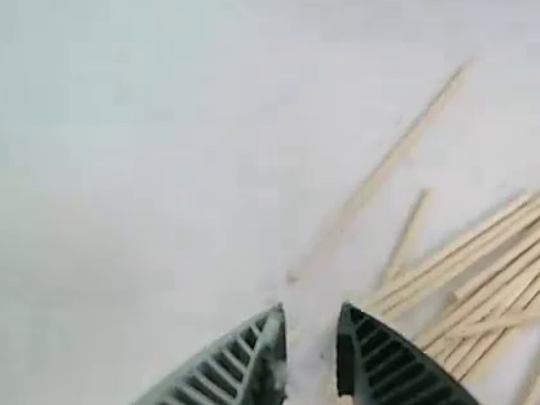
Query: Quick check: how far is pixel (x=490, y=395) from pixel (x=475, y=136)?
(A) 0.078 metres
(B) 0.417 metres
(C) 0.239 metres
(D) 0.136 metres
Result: (D)
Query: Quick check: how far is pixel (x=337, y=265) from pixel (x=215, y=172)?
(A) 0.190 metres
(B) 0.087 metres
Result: (B)
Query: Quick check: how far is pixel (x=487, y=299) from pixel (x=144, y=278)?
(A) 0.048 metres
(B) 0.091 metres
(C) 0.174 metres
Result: (C)
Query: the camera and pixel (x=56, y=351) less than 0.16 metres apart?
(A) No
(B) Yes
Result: (A)
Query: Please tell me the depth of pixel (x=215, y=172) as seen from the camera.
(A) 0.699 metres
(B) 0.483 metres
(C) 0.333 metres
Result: (C)
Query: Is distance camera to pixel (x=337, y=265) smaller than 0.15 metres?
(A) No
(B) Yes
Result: (A)
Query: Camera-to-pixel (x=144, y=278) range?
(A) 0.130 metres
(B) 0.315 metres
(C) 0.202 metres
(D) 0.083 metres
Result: (B)
